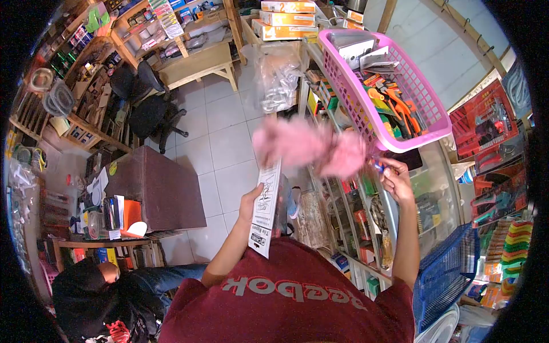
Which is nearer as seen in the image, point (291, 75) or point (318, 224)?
point (291, 75)

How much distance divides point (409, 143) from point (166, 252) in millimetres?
1901

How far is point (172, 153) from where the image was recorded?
1.660 metres

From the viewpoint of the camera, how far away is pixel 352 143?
0.288 metres

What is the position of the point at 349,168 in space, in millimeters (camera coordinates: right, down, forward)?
(143, -7, 307)

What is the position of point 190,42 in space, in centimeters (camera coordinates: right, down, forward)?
(-98.1, -154.4, 148.8)

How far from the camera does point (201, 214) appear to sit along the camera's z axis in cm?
137.8

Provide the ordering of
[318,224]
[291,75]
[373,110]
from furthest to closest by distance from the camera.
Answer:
[318,224], [291,75], [373,110]

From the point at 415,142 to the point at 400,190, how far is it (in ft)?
0.407

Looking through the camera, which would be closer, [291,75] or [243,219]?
[243,219]

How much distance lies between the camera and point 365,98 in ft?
1.021

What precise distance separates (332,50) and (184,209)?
1322 millimetres

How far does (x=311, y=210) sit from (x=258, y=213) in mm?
940

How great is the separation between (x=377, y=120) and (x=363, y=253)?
0.710m

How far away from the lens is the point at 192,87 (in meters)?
1.847

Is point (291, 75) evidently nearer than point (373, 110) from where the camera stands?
No

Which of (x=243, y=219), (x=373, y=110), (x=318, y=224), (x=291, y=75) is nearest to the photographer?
(x=373, y=110)

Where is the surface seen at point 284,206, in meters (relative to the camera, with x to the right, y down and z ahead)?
(0.051, 0.148, 0.733)

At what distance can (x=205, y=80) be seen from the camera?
1.888 metres

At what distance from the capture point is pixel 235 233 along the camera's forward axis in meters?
0.391

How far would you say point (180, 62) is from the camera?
1497mm

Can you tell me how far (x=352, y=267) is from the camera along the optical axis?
91.4cm

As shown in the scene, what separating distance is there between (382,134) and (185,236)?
1686 millimetres
